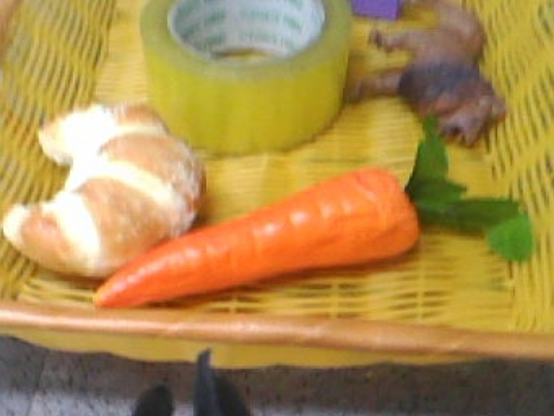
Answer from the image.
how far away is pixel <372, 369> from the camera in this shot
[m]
0.342 meters
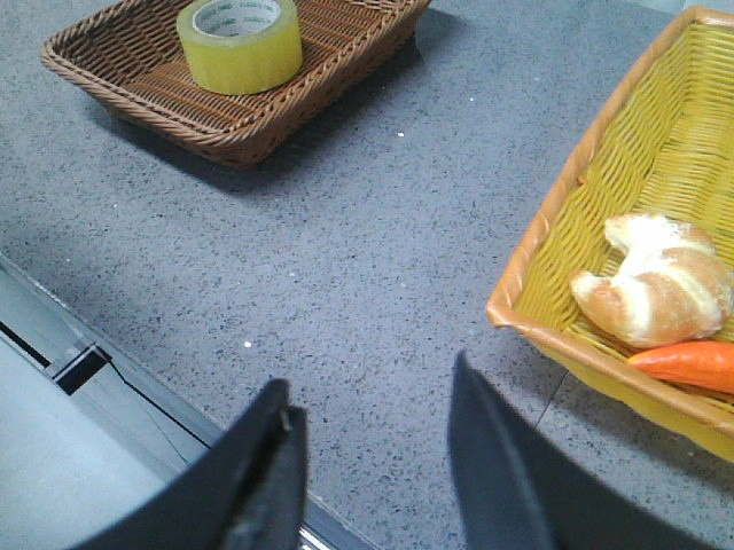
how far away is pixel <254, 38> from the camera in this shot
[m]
0.493 meters
